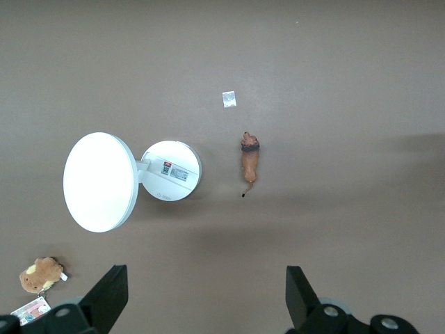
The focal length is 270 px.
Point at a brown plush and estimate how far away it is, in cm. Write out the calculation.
Location: (42, 274)
Endpoints: (33, 265), (50, 286)
Size in the image = sqrt((50 - 33)^2 + (286 - 265)^2) = 27 px
Real size: about 5.8 cm
Distance = focal length * real size / size in the image = 270 * 5.8 / 27 = 58.0 cm
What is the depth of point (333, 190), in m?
0.539
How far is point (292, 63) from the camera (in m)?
0.519
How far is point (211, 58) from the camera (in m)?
0.525
